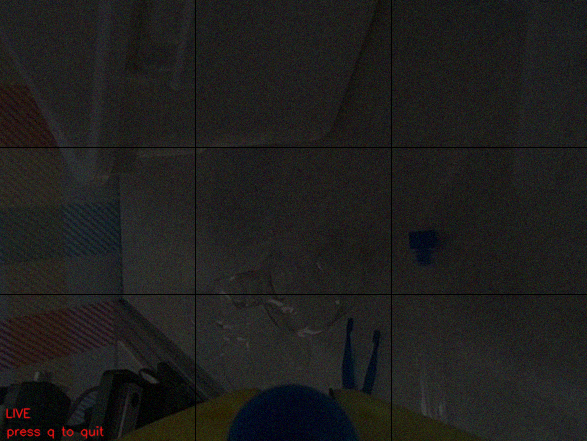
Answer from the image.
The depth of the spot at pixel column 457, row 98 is 25.4cm.
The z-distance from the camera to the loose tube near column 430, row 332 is 27.8cm.
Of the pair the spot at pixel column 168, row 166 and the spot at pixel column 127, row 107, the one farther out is the spot at pixel column 168, row 166.
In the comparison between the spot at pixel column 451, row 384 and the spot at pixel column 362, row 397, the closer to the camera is the spot at pixel column 362, row 397.
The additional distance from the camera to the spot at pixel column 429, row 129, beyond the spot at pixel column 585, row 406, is 5.8cm.
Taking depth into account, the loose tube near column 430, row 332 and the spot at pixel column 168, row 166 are 39.6cm apart.
